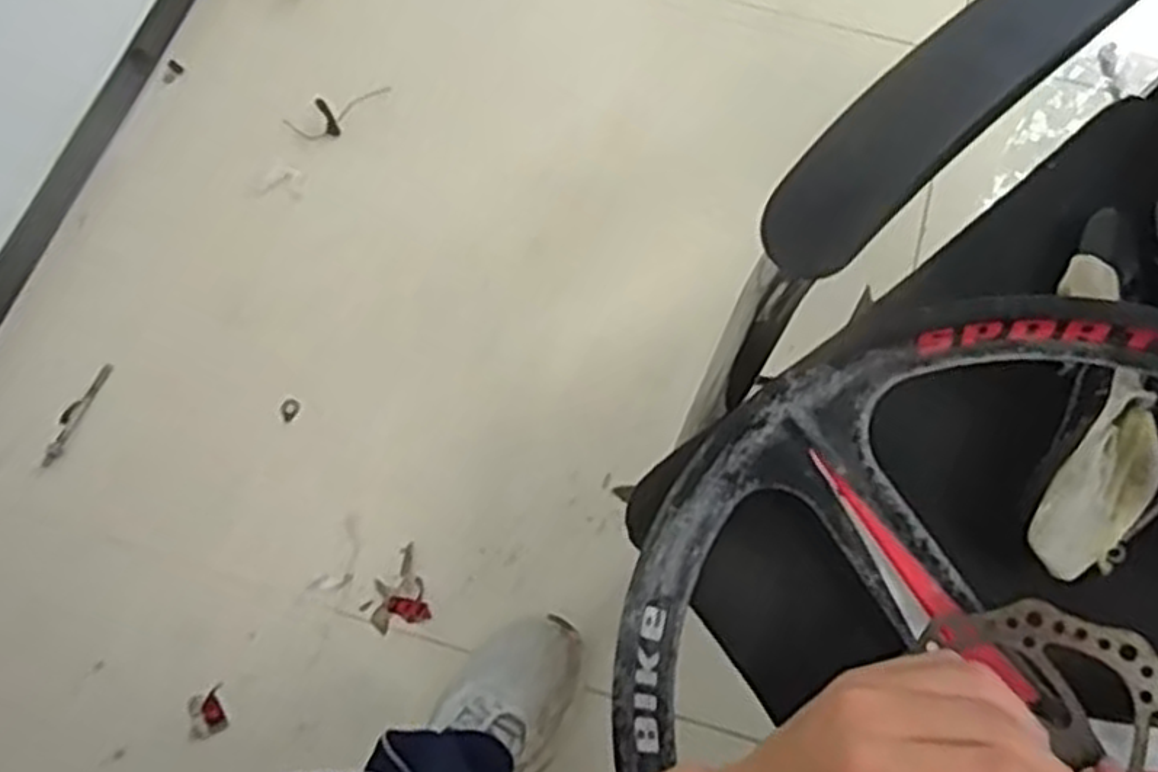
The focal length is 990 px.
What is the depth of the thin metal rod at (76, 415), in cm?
102.0
